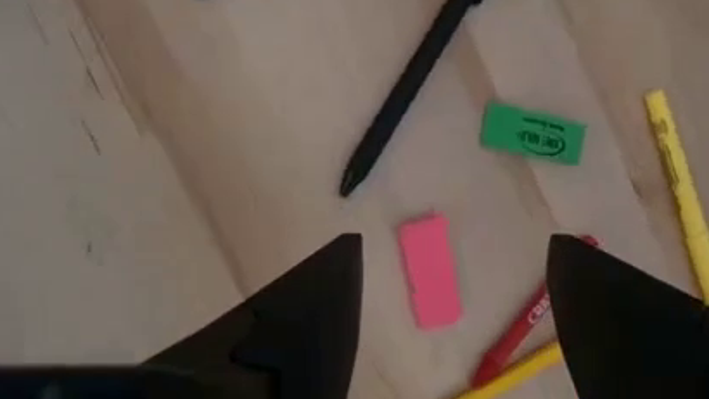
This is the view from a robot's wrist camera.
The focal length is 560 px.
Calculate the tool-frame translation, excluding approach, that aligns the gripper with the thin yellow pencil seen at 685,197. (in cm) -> It's 12.4 cm right and 5.4 cm down in the gripper's frame.
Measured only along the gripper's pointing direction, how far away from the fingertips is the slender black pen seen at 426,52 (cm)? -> 14.8 cm ahead.
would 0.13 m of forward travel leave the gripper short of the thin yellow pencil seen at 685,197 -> yes
